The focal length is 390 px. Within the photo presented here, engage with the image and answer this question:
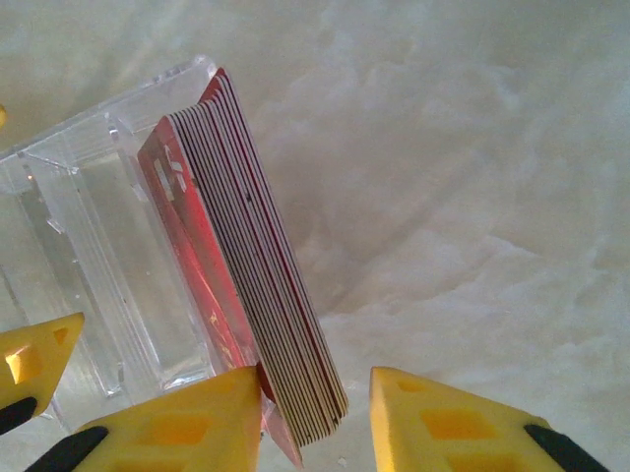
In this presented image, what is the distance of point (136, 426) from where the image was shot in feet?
0.212

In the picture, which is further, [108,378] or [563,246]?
[108,378]

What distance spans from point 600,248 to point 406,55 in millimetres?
112

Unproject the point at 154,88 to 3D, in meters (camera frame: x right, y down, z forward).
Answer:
(-0.066, -0.062, 0.158)

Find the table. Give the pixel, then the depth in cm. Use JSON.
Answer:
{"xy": [472, 147], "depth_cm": 15.4}

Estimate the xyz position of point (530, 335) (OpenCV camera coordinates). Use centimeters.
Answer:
(9.3, 4.1, 16.6)

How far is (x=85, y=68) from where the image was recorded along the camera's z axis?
0.519 ft

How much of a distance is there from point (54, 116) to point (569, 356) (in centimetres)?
24.4

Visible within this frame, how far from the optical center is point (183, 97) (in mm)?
158

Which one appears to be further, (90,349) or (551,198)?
(90,349)

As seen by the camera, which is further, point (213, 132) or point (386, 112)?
point (386, 112)

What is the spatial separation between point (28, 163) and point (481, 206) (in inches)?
7.65

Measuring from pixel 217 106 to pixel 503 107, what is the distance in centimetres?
12.0

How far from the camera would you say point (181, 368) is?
0.179 meters

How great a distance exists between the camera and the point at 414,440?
6.1 centimetres

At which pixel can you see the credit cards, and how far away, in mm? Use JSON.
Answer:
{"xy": [251, 256], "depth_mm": 85}

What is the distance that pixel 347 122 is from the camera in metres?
0.155

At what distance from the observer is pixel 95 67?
15.8cm

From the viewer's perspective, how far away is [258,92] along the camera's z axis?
6.12 inches
